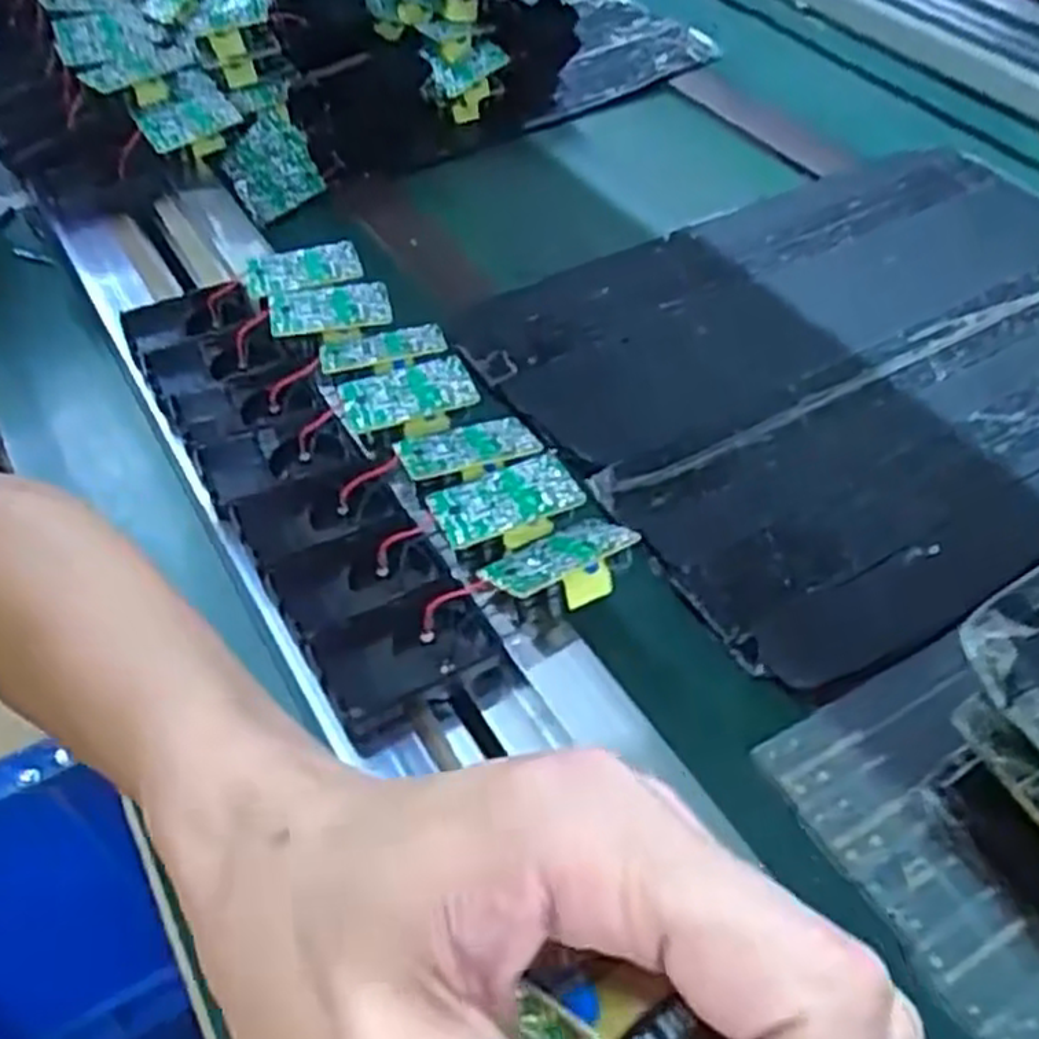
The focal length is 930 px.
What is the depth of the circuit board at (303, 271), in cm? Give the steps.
Edge pixels: (242, 282), (359, 257)
Actual size: about 6.8 cm
Size in pixels = sqrt((359 - 242)^2 + (282 - 257)^2) = 120 px
Depth = focal length * actual size / size in pixels = 930 * 6.8 / 120 = 52.7 cm
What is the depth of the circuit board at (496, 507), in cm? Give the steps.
Edge pixels: (437, 526), (572, 476)
Actual size: about 6.4 cm
Size in pixels = sqrt((572 - 437)^2 + (526 - 476)^2) = 144 px
Depth = focal length * actual size / size in pixels = 930 * 6.4 / 144 = 41.3 cm
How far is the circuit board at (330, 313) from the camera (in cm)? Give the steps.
Edge pixels: (268, 316), (390, 302)
Actual size: about 6.6 cm
Size in pixels = sqrt((390 - 268)^2 + (316 - 302)^2) = 123 px
Depth = focal length * actual size / size in pixels = 930 * 6.6 / 123 = 49.9 cm
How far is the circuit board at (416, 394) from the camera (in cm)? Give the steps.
Edge pixels: (336, 412), (471, 377)
Actual size: about 6.9 cm
Size in pixels = sqrt((471 - 336)^2 + (412 - 377)^2) = 139 px
Depth = focal length * actual size / size in pixels = 930 * 6.9 / 139 = 46.2 cm
